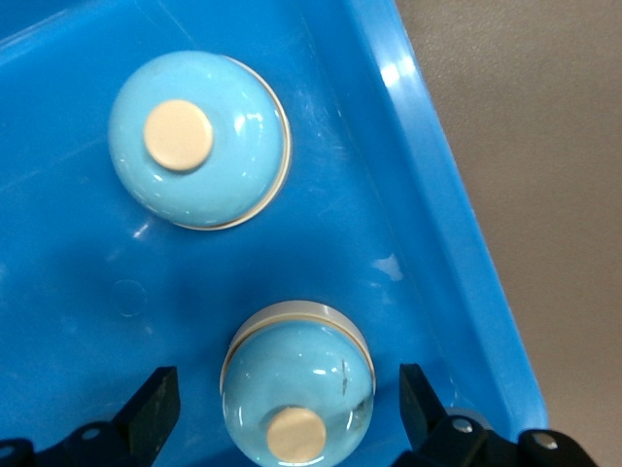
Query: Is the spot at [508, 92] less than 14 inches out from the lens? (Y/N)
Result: Y
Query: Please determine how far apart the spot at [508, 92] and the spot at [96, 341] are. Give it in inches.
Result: 8.0 inches
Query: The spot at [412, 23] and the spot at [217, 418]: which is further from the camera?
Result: the spot at [217, 418]
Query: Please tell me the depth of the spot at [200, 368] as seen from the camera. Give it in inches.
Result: 6.5 inches
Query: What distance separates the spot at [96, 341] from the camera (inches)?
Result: 6.4 inches
